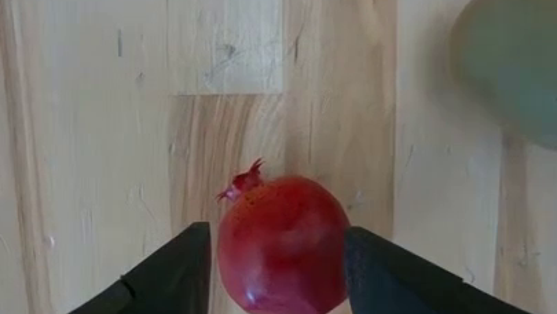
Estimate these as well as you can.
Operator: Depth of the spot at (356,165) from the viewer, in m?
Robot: 0.173 metres.
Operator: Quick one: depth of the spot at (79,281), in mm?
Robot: Approximately 161 millimetres.
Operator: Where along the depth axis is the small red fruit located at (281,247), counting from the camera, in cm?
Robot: The camera is 13.1 centimetres from the small red fruit located at (281,247).
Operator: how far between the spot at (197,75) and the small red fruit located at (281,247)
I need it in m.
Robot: Around 0.070 metres.
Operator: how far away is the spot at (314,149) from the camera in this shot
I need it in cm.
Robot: About 17.0 centimetres.
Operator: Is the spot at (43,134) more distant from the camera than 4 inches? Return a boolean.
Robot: true
